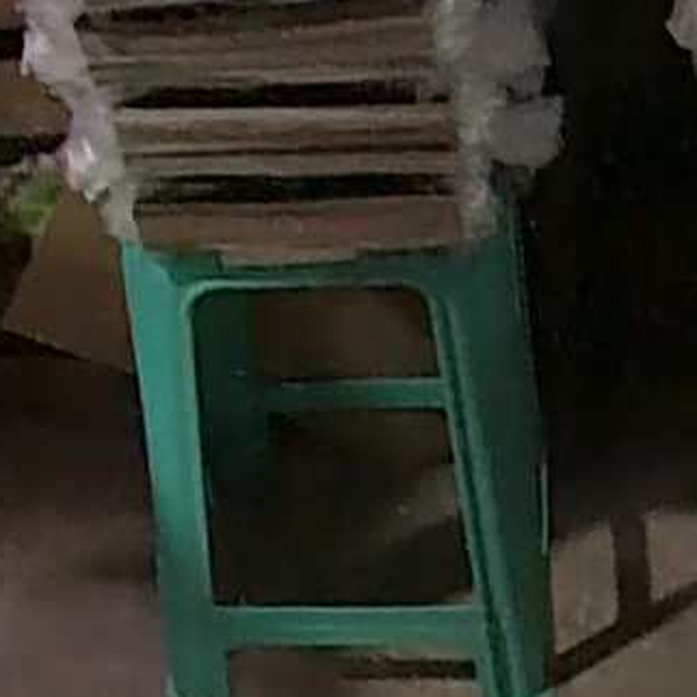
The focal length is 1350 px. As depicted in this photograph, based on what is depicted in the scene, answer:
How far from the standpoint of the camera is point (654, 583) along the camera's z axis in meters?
1.45

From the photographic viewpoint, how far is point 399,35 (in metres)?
0.93

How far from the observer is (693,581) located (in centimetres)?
143.9

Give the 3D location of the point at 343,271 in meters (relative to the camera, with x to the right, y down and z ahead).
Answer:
(-0.004, -0.061, 1.093)

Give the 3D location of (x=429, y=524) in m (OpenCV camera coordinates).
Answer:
(0.098, 0.212, 1.617)

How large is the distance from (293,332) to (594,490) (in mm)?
373

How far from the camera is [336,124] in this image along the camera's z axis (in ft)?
3.21

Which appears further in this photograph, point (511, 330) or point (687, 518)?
point (687, 518)

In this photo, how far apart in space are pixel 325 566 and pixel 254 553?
3.62 inches

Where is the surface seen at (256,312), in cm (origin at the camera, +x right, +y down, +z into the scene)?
(-9.9, -3.8, 146.5)

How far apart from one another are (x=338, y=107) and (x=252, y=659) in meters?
0.65

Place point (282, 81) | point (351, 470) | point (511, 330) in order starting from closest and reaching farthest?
point (282, 81) < point (511, 330) < point (351, 470)

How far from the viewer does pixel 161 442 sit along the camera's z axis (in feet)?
4.09

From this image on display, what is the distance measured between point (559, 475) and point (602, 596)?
0.14m

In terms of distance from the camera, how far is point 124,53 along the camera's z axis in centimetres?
96.1

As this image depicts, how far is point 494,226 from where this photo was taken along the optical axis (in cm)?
103.0

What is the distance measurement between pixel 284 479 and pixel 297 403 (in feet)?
0.41

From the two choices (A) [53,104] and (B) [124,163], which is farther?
(A) [53,104]

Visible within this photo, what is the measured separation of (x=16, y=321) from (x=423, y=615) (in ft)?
2.16

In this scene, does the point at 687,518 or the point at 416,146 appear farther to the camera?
the point at 687,518

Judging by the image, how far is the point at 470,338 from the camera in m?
1.17

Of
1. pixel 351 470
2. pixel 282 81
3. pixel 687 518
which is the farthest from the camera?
pixel 351 470

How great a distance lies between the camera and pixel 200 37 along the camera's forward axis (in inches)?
37.28
